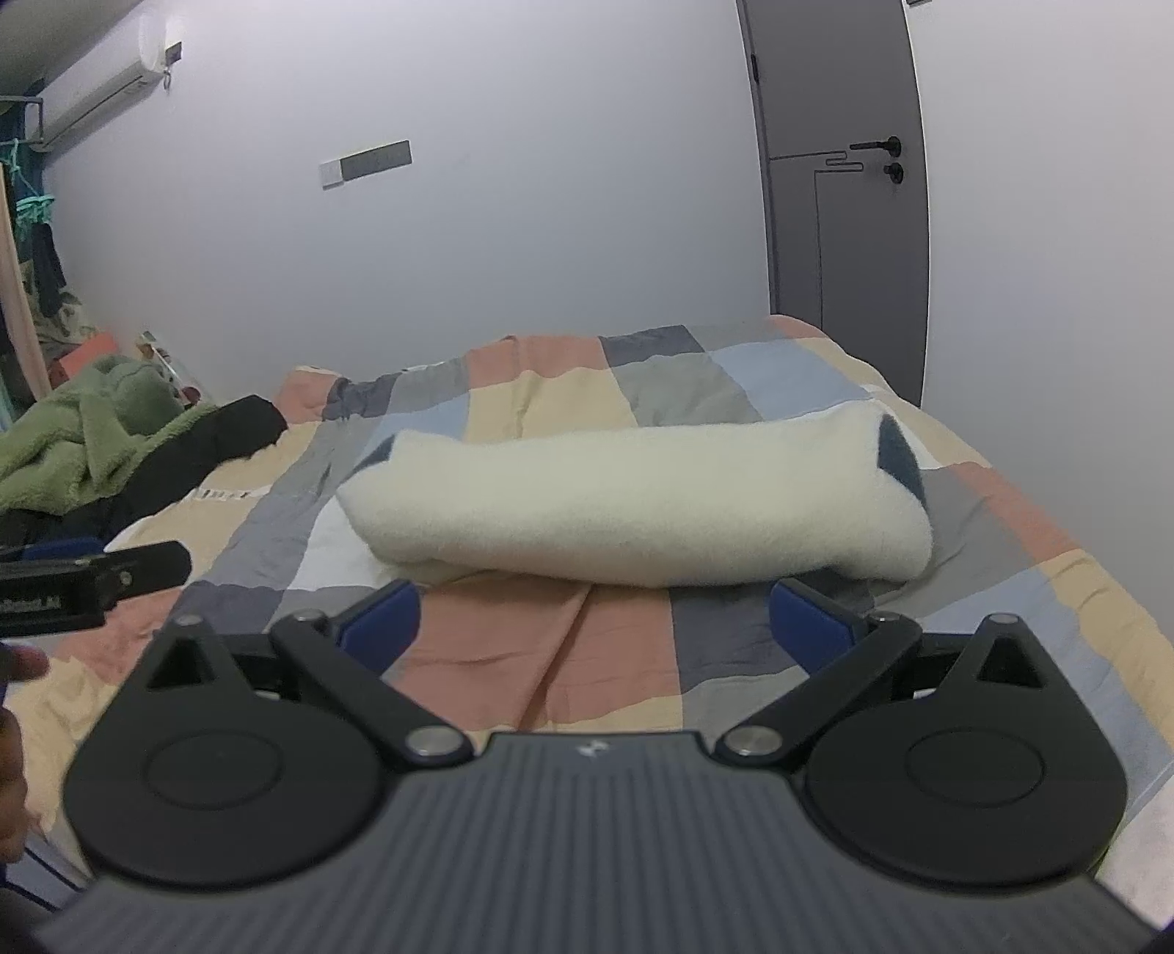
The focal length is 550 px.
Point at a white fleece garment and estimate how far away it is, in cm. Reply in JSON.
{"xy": [703, 505], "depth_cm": 36.7}
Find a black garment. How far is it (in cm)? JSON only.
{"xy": [246, 425], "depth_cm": 79.7}
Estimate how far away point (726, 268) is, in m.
1.91
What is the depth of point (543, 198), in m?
1.73
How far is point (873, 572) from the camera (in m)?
0.35
